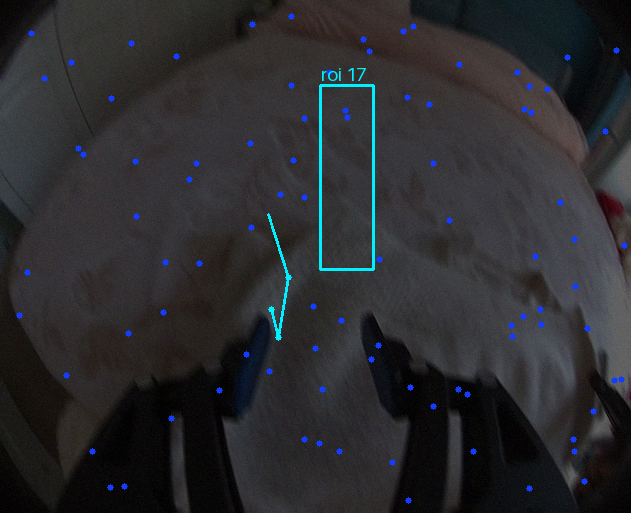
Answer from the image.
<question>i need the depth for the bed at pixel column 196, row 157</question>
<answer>0.241 m</answer>
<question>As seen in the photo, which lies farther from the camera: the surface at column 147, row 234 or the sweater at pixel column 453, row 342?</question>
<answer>The surface at column 147, row 234</answer>
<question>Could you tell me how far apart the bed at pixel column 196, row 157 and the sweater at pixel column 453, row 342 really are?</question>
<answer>0.314 m</answer>
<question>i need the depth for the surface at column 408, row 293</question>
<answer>0.172 m</answer>
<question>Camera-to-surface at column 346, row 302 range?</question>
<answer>0.161 m</answer>
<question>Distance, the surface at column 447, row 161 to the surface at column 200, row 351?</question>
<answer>0.392 m</answer>
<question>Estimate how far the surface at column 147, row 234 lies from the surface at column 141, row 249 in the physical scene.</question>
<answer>0.016 m</answer>
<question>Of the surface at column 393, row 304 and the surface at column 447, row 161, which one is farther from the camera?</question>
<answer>The surface at column 447, row 161</answer>
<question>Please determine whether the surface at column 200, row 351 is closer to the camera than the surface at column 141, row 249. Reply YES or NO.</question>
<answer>YES</answer>
